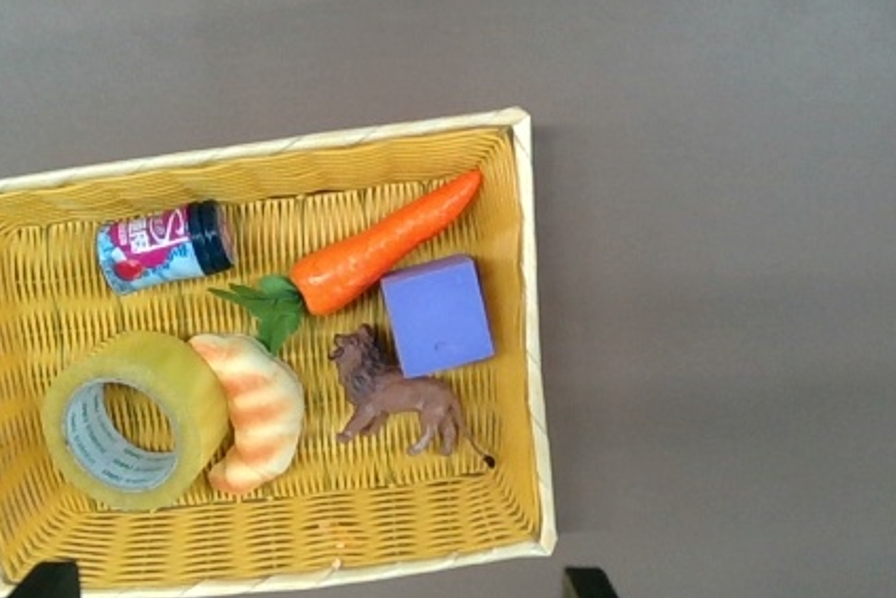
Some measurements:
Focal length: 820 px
Looking at a see-through print of this image from the printed side, is the striped croissant toy at (263, 389) to the left or right of the tape?
Options: left | right
right

Imagine a barrier running down the right edge of the frame. Which would be nearer to it sideways, the tape or the toy carrot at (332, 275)?
Options: the toy carrot | the tape
the toy carrot

Which image direction, left or right, takes a centred tool toward the striped croissant toy at (263, 389)?
Options: right | left
left

Which side of the photo, top or bottom, should a crop start from so that the tape disappears before the purple block at (436, 311)?
Options: bottom | top
bottom

